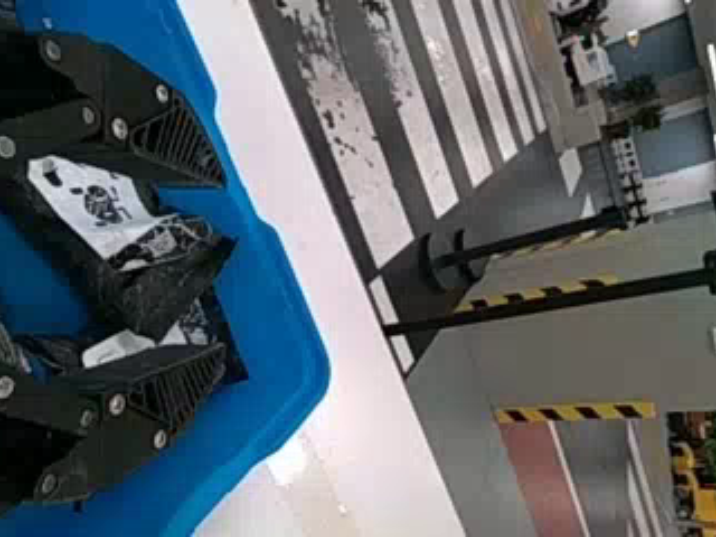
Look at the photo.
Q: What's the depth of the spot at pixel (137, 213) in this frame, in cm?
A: The spot at pixel (137, 213) appears at a camera distance of 28.6 centimeters.
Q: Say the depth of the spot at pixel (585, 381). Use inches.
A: Seen from the camera, the spot at pixel (585, 381) lies at a depth of 92.0 inches.
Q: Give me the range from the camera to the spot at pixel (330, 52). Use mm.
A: The spot at pixel (330, 52) appears at a camera distance of 2030 millimeters.
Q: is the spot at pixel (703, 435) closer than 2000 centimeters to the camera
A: Yep.
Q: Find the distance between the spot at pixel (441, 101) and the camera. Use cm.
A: The distance from the camera to the spot at pixel (441, 101) is 302.7 centimeters.
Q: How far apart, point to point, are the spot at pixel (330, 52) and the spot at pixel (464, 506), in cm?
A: The spot at pixel (330, 52) and the spot at pixel (464, 506) sit about 209.0 centimeters from each other.
